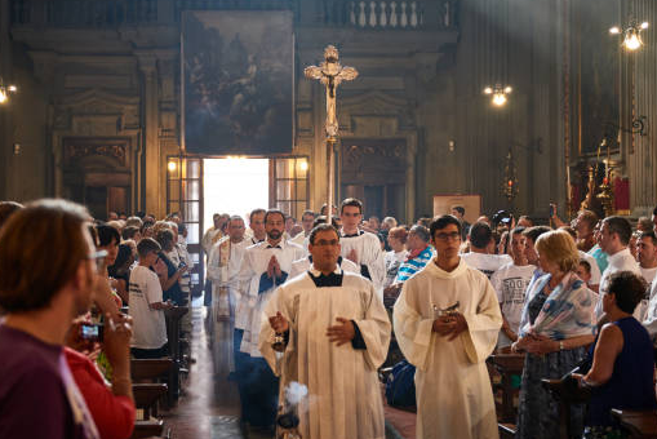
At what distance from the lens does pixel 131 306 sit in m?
7.48

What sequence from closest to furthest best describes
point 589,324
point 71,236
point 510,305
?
point 71,236
point 589,324
point 510,305

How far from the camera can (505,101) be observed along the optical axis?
597 inches

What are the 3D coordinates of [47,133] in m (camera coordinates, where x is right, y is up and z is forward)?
(-6.61, 2.02, 18.76)

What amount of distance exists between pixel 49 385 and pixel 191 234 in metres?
17.2

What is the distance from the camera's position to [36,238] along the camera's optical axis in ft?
6.36

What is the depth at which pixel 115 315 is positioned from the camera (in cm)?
353

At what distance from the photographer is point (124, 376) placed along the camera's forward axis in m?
2.61

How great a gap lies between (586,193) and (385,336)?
31.3ft

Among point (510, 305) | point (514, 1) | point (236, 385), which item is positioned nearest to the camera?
point (510, 305)

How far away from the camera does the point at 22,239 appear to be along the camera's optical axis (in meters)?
1.93

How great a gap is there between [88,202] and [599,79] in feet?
38.7

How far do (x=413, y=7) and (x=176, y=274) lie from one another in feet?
41.7

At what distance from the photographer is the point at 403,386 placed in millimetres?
7372

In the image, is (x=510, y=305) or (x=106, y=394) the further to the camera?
(x=510, y=305)

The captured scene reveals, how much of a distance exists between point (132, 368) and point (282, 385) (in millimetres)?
1194

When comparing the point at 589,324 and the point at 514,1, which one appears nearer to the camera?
the point at 589,324

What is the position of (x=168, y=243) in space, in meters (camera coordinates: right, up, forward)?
(-1.78, -0.27, 8.92)

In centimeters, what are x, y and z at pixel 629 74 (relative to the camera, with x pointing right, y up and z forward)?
(453, 219, 1205)

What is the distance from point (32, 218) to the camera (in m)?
1.95

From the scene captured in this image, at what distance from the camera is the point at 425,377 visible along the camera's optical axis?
5028 millimetres

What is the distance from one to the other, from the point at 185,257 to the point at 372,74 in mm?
8762

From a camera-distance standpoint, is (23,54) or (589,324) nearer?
(589,324)
